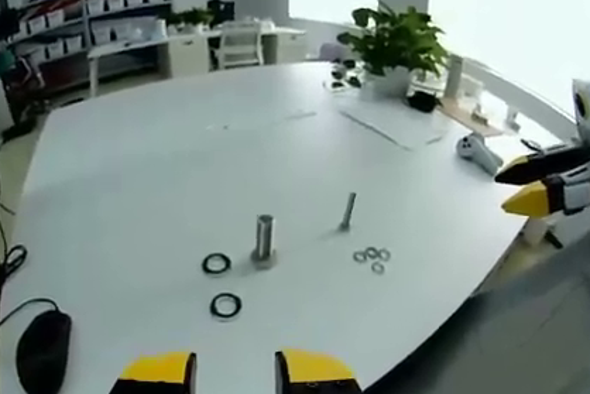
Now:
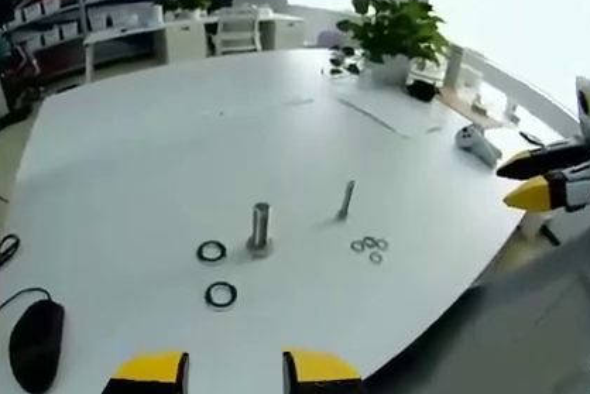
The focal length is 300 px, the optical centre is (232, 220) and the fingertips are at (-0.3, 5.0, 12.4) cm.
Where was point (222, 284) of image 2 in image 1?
[227, 295]
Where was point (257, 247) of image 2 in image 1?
[261, 259]
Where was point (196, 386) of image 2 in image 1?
out of view
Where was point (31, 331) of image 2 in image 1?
[38, 340]
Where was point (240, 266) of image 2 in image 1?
[245, 277]
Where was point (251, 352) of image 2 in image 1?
[256, 362]
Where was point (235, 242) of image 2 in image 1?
[239, 254]
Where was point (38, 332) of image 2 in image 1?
[45, 340]
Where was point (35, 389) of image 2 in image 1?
out of view
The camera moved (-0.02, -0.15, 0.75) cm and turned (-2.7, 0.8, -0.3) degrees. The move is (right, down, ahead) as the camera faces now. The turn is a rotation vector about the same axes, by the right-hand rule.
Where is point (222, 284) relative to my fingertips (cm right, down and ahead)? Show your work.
Same point in image 1: (227, 295)
Lens distortion: small
Without the rotation = (227, 295) rotated by (2.7, -0.8, 0.3) degrees = (223, 280)
Parallax in y = 280 - 284 = -4 px, too small to triangulate
Depth ≈ 33.5 cm
Right of the camera = (x - centre x) × depth / focal length = (222 - 232) × 33.5 / 300 = -1.1 cm
Down from the camera = (y - centre y) × depth / focal length = (284 - 220) × 33.5 / 300 = 7.1 cm
From the fingertips = (right, down, depth) - fingertips = (-1.1, 7.1, 33.5) - (-0.3, 5.0, 12.4) = (-0.8, 2.1, 21.1) cm
Between the fingers? no
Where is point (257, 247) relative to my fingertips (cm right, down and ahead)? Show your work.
Same point in image 1: (261, 259)
Lens distortion: small
Without the rotation = (261, 259) rotated by (2.7, -0.8, 0.3) degrees = (256, 245)
Parallax in y = 245 - 247 = -2 px, too small to triangulate
Depth ≈ 36.0 cm
Right of the camera = (x - centre x) × depth / focal length = (257 - 232) × 36.0 / 300 = 3.0 cm
Down from the camera = (y - centre y) × depth / focal length = (247 - 220) × 36.0 / 300 = 3.2 cm
From the fingertips = (right, down, depth) - fingertips = (3.0, 3.2, 36.0) - (-0.3, 5.0, 12.4) = (3.3, -1.8, 23.6) cm
Between the fingers? no
